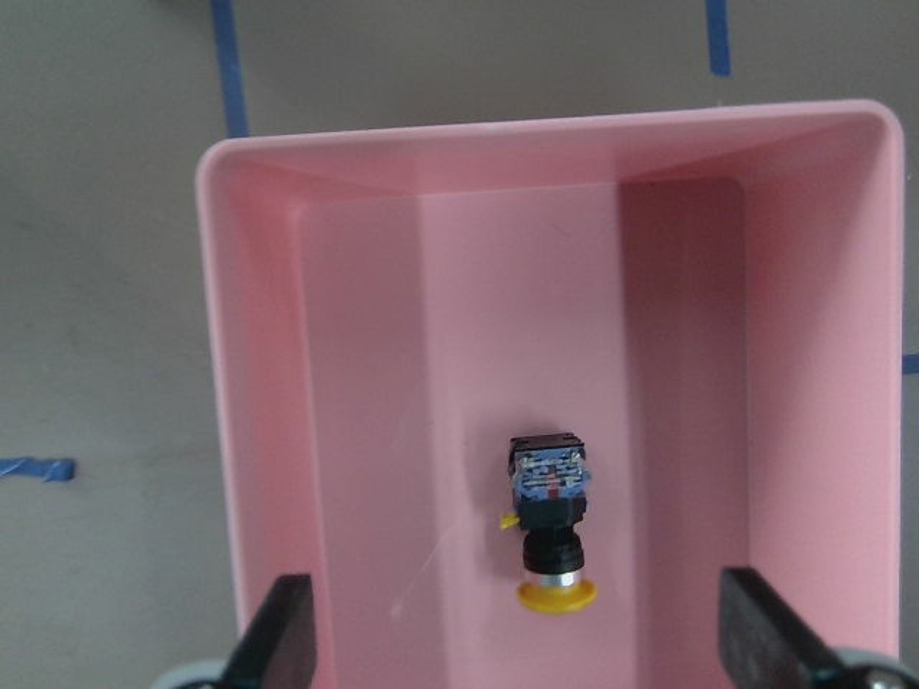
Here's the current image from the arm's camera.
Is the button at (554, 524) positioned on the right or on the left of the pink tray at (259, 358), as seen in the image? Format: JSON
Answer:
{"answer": "right"}
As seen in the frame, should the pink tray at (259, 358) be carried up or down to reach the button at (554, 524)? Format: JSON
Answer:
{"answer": "down"}
